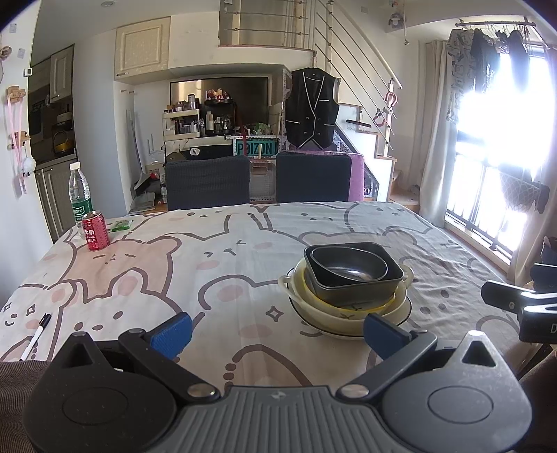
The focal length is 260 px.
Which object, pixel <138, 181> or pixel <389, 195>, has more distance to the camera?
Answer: pixel <389, 195>
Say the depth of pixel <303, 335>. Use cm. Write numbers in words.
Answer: thirty-seven centimetres
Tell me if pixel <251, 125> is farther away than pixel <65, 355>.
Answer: yes
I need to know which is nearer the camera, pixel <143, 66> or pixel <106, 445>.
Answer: pixel <106, 445>
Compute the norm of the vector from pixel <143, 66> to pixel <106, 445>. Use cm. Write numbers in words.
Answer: two hundred thirty-seven centimetres
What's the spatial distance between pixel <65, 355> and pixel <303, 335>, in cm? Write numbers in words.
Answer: thirty-four centimetres
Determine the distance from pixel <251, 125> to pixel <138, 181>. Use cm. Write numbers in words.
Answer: one hundred twenty-four centimetres
